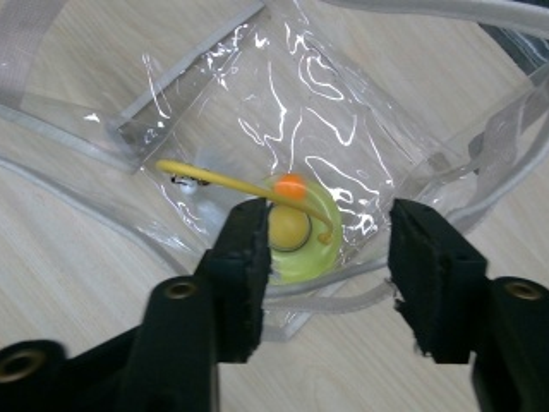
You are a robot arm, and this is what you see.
[request] which of point 402,162 and point 422,320 does the camera see from farther away
A: point 422,320
B: point 402,162
[reply] B
[request] Check if point 440,227 is closer to camera than the bag at 416,112.
A: Yes
B: No
[reply] A
[request] I want to know how far point 254,342 is from the camera.
A: 13.1 cm
B: 20.7 cm
C: 8.3 cm
[reply] C
[request] Give me the depth of point 457,218.
A: 2.8 cm
B: 11.4 cm
C: 5.7 cm
D: 23.0 cm
[reply] B
[request] Checking: how far is point 453,285 from my camera right now?
A: 7.1 cm
B: 4.3 cm
[reply] A
